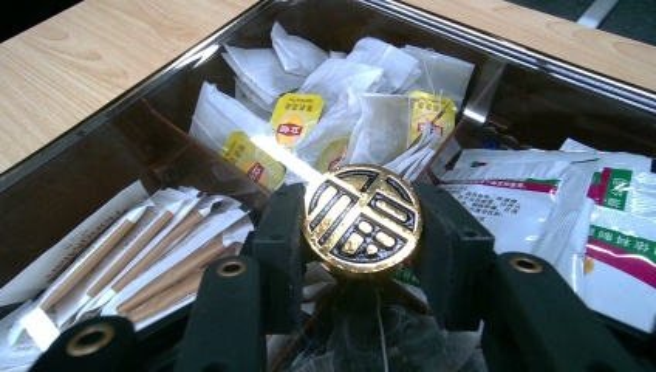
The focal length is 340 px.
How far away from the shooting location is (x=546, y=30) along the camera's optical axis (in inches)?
10.33

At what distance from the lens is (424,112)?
0.517ft

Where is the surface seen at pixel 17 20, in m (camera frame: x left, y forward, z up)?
(0.536, 0.581, 0.285)

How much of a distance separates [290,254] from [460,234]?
36mm

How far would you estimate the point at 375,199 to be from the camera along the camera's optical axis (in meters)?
0.088

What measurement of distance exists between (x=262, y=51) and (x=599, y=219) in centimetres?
17.7

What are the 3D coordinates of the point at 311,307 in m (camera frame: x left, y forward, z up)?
(0.005, 0.106, -0.038)

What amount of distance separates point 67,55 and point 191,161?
205 mm

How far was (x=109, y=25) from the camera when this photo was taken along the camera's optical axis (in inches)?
11.43

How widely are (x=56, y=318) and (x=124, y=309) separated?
0.032 metres

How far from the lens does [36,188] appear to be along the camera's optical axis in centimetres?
13.3

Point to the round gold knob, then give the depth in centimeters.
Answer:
[362, 220], 8.6 centimeters

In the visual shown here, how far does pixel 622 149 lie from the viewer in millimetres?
152

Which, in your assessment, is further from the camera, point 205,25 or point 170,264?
point 205,25

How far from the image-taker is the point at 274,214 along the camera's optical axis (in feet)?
0.271

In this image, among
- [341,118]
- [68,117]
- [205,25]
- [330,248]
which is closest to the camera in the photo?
[330,248]

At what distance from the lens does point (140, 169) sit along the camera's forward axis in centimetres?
16.5

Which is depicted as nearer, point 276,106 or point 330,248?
point 330,248
